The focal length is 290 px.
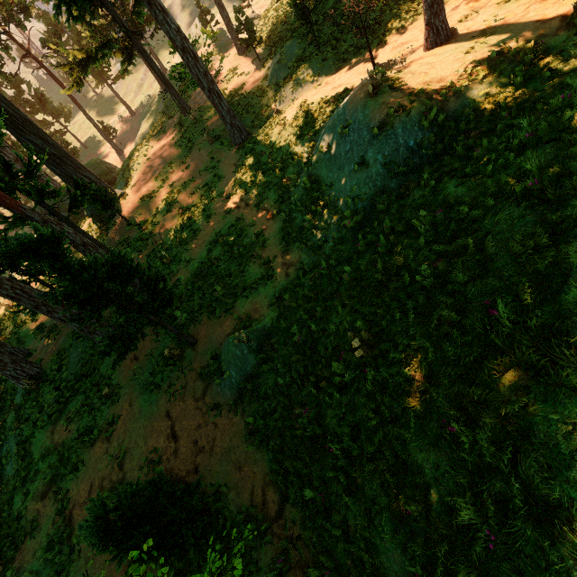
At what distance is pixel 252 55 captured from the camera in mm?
25297

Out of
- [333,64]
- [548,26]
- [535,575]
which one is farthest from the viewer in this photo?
[333,64]

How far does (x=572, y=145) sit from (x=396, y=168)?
4683 mm

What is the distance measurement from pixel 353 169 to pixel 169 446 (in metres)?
10.9

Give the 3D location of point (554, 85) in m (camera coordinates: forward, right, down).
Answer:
(6.82, 6.29, -4.80)

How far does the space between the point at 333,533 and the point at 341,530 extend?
25cm

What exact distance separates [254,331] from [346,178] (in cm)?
611

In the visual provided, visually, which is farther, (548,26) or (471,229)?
(548,26)

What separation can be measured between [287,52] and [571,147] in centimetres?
2078

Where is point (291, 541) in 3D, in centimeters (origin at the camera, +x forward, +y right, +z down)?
(665, 7, 583)

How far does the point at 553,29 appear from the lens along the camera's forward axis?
24.3 ft

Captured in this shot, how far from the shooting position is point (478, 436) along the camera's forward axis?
3205 millimetres

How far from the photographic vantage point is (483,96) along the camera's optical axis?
7.82 m

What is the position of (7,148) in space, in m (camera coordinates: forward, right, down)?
(26.20, -25.51, -12.73)

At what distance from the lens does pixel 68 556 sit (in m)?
8.57

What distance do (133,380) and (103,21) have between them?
32.1 m

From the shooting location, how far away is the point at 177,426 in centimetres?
955

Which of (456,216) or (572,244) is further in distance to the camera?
(456,216)

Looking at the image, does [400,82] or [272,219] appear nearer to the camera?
[400,82]

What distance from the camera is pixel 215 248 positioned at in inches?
552

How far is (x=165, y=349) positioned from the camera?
11633 millimetres

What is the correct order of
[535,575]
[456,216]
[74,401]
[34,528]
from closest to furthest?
[535,575] → [456,216] → [34,528] → [74,401]

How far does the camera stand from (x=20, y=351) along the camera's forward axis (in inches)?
600
